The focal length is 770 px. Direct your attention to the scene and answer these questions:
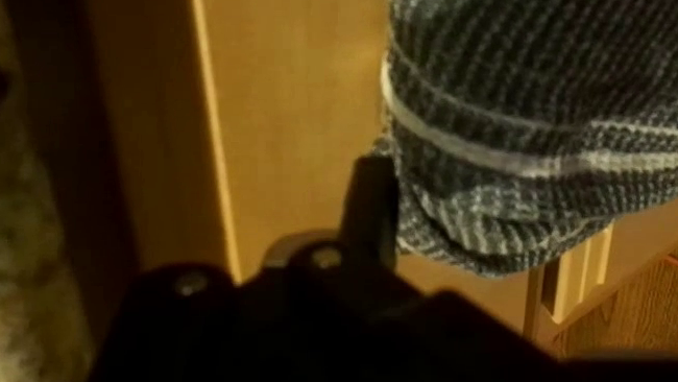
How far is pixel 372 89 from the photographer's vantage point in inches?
7.25

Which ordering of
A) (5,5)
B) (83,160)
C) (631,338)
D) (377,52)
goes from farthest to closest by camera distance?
1. (631,338)
2. (377,52)
3. (83,160)
4. (5,5)

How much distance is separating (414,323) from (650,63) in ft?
0.34

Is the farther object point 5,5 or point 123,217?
point 123,217

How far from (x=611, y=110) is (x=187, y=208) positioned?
0.319ft

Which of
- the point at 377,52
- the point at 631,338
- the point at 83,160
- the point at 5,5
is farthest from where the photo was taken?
the point at 631,338

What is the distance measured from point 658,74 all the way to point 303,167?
8.6 cm

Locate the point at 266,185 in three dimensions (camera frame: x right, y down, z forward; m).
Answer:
(-0.016, -0.002, 0.180)

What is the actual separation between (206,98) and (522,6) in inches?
2.64

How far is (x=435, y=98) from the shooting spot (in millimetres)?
160

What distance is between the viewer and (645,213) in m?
0.32

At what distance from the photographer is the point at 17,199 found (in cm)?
13.0

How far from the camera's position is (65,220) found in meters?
0.16

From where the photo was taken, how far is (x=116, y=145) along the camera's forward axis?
162mm

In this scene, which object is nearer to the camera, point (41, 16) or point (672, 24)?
point (41, 16)

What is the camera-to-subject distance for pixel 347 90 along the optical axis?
0.591 feet

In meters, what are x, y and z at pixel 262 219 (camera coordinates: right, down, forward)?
(-0.017, 0.006, 0.185)

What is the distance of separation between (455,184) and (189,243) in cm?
6.1

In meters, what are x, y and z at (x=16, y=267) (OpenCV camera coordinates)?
(-0.050, 0.012, 0.133)

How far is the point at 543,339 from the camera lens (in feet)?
1.10

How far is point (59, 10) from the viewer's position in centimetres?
14.4
